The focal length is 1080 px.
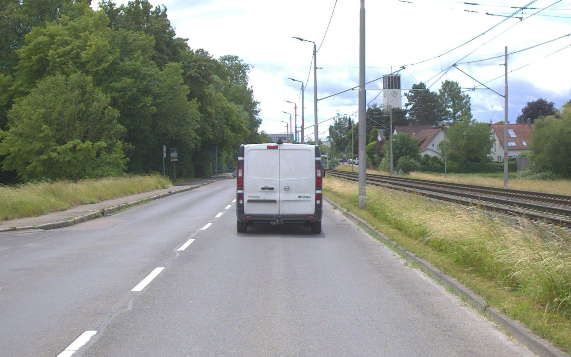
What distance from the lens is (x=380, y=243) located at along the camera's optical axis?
69.9 feet

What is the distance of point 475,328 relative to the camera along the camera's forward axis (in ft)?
33.5

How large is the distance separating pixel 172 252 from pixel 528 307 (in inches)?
346

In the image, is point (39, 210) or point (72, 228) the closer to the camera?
point (72, 228)

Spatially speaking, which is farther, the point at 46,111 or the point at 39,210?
the point at 46,111

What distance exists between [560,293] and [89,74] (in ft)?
215

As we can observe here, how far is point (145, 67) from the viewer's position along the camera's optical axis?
3143 inches

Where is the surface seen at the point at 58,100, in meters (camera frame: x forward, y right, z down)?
(72.82, -15.29, -5.19)

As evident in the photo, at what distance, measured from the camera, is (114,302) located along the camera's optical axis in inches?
470

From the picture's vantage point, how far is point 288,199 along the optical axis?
22174mm

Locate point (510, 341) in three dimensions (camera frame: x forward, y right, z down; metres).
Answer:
(9.56, 1.98, 1.43)

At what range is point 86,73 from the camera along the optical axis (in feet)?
242

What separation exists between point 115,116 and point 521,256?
227 ft

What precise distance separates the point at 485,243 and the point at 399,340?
4.30 metres

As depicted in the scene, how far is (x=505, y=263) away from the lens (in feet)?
43.1

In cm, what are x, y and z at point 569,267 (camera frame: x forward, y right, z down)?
(815, 214, 67)

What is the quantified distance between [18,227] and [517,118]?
44.4m

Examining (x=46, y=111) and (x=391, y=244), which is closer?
(x=391, y=244)

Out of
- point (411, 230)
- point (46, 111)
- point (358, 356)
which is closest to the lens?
point (358, 356)

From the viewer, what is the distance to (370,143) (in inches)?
1259

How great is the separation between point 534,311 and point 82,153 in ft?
206

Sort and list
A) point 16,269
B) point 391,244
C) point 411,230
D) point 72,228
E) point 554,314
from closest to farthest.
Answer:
point 554,314 < point 16,269 < point 391,244 < point 411,230 < point 72,228

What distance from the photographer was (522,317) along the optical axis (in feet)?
33.1
